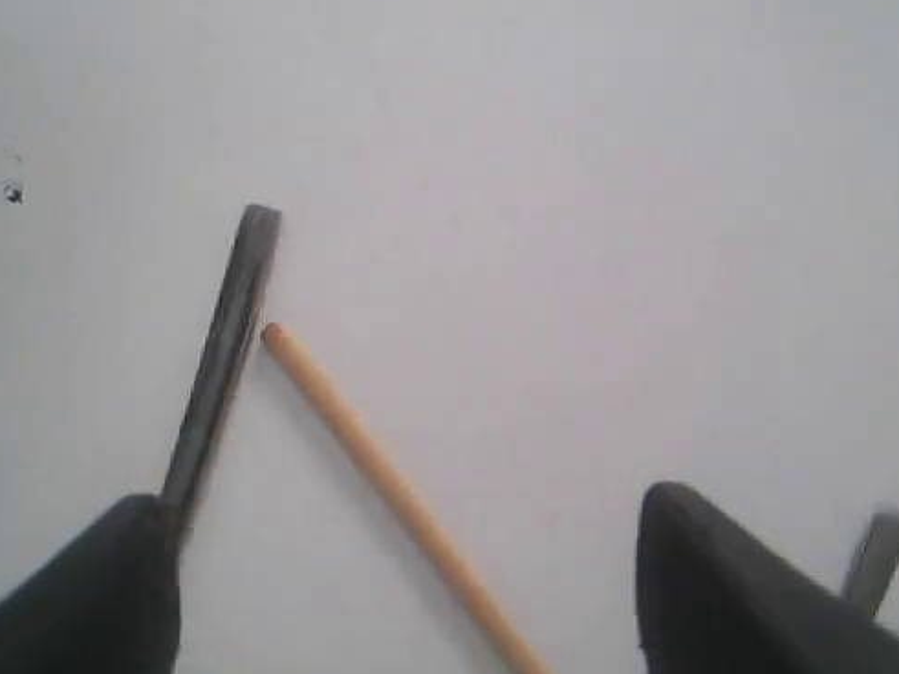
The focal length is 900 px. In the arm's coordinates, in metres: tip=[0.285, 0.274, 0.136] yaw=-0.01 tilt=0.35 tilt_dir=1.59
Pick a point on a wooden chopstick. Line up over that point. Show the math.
Wooden chopstick: at (436, 541)
Going straight down, the gripper lands at: (391, 481)
Gap right in the image ≈ 0.012 m
Gap up in the image ≈ -0.016 m
Image right, in the arm's axes = (cos(yaw), sin(yaw)) = (cos(-0.01), sin(-0.01)) = (1.000, -0.010)
Image up, in the arm's axes = (-sin(yaw), cos(yaw)) = (0.010, 1.000)
Move = gap right · image right + gap up · image up = 0.012 · (1.000, -0.010) + (-0.016) · (0.010, 1.000) = (0.012, -0.016) m
New position = tip + move = (0.285, 0.274) + (0.012, -0.016) = (0.297, 0.258) m
Distance to move = √(0.012² + (-0.016)²) = 0.02000 m
Lined up already (within 0.02 m)? 0.02000 ≥ 0.02, so no
